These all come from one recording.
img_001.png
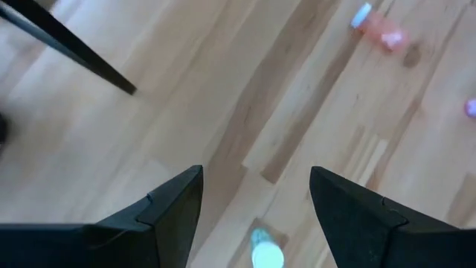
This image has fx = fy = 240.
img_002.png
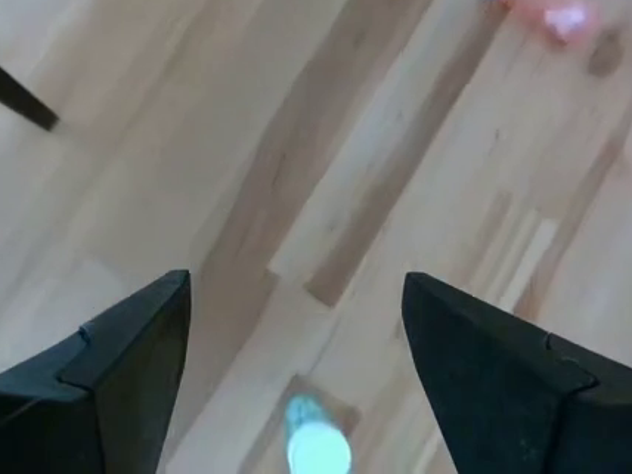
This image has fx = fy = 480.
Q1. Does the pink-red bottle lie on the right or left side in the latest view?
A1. right

